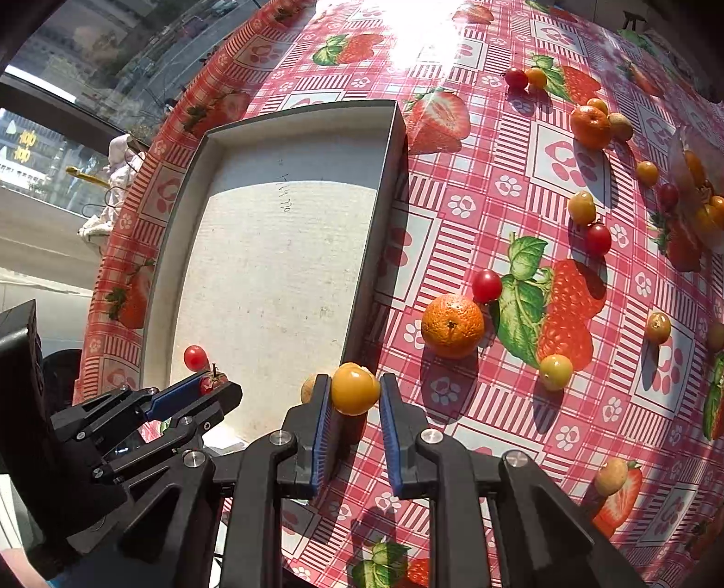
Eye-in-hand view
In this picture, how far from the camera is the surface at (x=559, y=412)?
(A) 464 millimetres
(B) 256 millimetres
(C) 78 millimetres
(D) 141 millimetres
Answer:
D
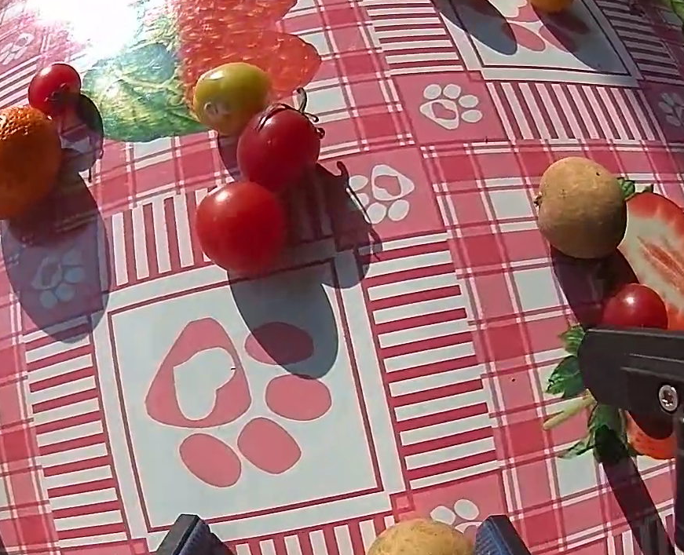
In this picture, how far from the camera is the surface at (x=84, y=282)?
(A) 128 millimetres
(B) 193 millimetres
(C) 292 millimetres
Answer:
A
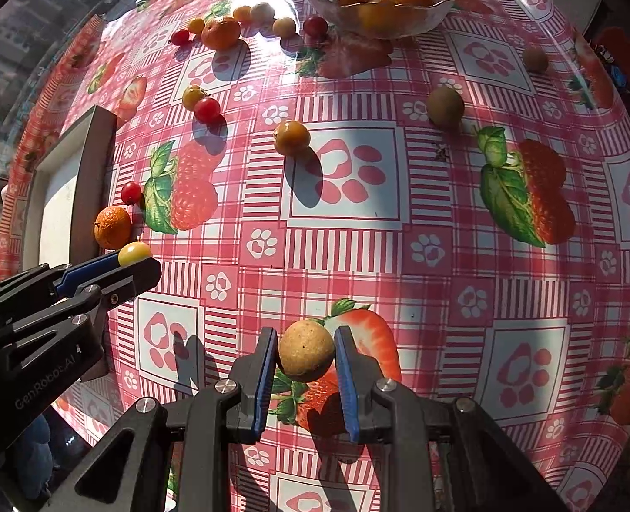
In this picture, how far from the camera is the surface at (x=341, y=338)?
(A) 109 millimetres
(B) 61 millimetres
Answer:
A
